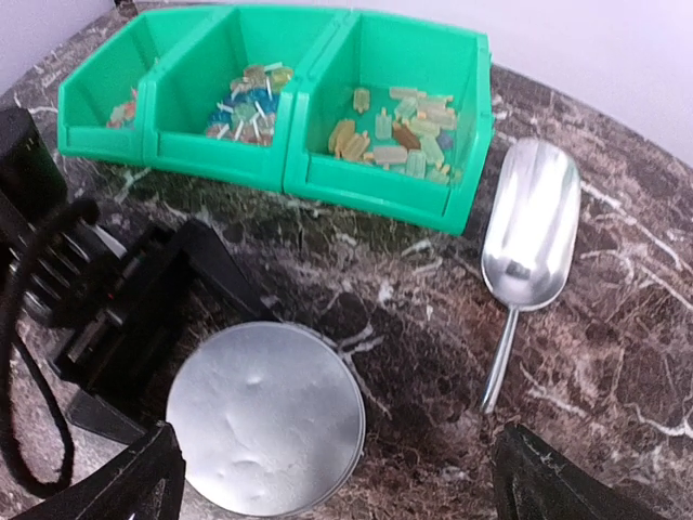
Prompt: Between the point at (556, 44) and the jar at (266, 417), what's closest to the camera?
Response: Should be the jar at (266, 417).

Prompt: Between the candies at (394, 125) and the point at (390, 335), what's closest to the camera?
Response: Should be the point at (390, 335).

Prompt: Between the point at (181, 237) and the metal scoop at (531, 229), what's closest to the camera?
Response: Should be the point at (181, 237).

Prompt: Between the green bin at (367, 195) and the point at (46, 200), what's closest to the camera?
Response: Should be the point at (46, 200).

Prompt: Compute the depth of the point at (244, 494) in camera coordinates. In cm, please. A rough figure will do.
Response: The point at (244, 494) sits about 12cm away.

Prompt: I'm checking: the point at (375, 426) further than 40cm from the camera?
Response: No

